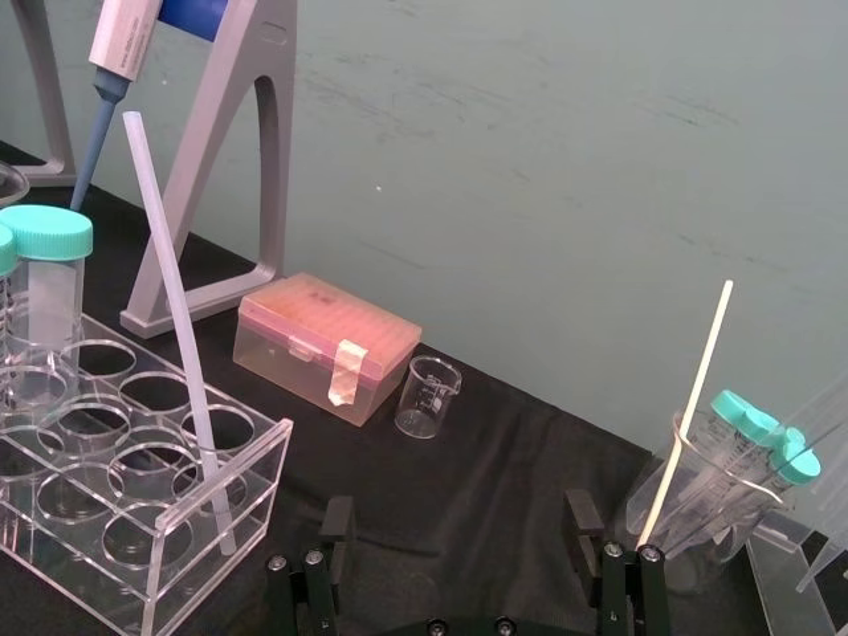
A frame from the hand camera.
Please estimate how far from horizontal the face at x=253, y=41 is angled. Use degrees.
89 degrees
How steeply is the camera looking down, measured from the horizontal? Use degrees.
25 degrees
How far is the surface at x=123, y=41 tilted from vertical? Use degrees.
9 degrees
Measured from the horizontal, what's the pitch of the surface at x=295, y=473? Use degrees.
0 degrees
